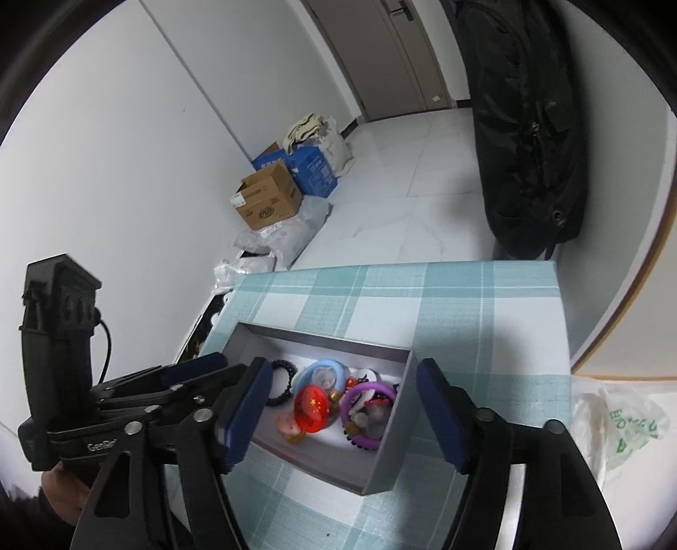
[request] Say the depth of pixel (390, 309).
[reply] The distance between the lens and pixel (390, 309) is 10.3 in.
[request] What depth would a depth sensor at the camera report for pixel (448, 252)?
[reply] Seen from the camera, pixel (448, 252) lies at a depth of 32.4 in.
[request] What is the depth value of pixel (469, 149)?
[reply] The image puts pixel (469, 149) at a depth of 46.2 in.
